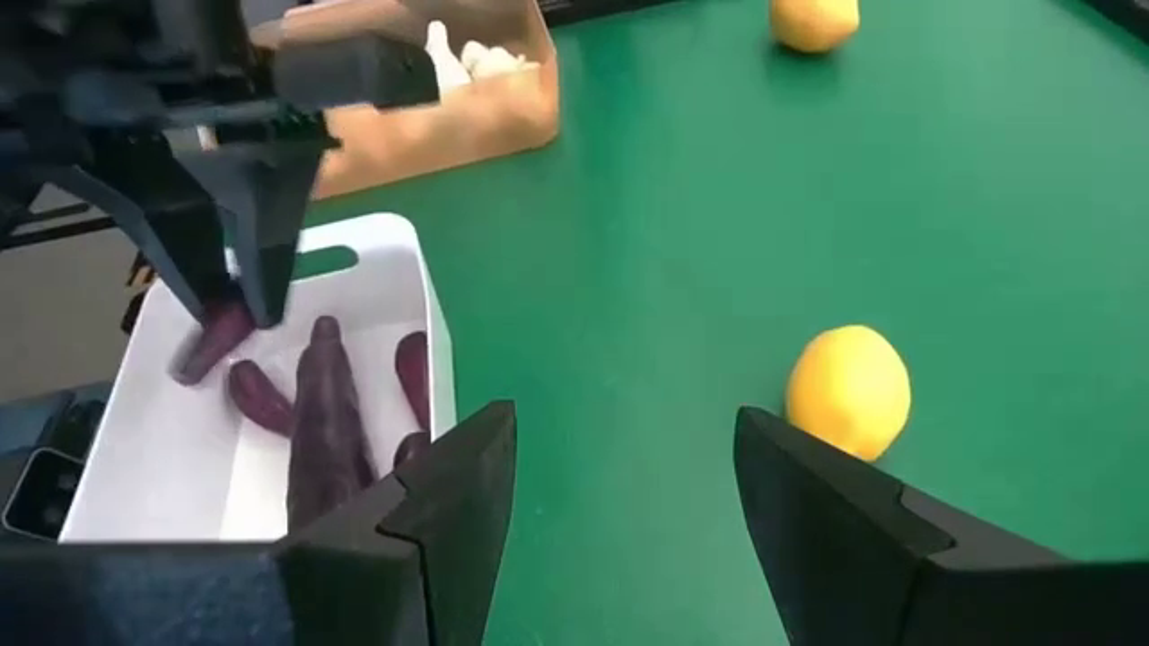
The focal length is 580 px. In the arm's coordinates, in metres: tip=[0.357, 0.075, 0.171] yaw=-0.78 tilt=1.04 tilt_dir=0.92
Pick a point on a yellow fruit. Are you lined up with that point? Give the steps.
Yellow fruit: pixel (848, 392)
Where the gripper would land, going straight down: (691, 619)
Gap right in the picture ≈ 0.077 m
Gap up in the picture ≈ 0.077 m
Picture right, in the arm's axes = (cos(yaw), sin(yaw)) = (cos(-0.78), sin(-0.78)) = (0.711, -0.703)
Picture up, in the arm's axes = (-sin(yaw), cos(yaw)) = (0.703, 0.711)
Move = gap right · picture right + gap up · picture up = 0.077 · (0.711, -0.703) + 0.077 · (0.703, 0.711) = (0.109, 0.001) m
New position = tip + move = (0.357, 0.075) + (0.109, 0.001) = (0.466, 0.076) m
Distance to move = √(0.109² + 0.001²) = 0.109 m
Lined up (within 0.02 m)? 0.109 ≥ 0.02, so no
